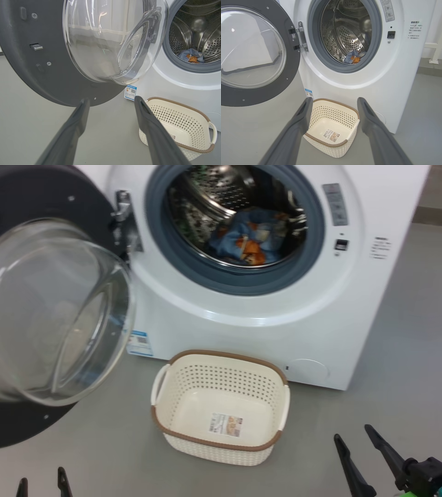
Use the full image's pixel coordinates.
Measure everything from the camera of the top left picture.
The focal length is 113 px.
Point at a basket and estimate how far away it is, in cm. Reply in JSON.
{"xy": [175, 105], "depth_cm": 54.4}
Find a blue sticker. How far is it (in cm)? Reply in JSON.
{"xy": [130, 92], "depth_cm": 67.7}
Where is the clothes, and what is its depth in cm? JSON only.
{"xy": [190, 57], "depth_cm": 58.2}
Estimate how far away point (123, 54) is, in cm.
26.0
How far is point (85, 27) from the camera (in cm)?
20.1
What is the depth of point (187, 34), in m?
0.692
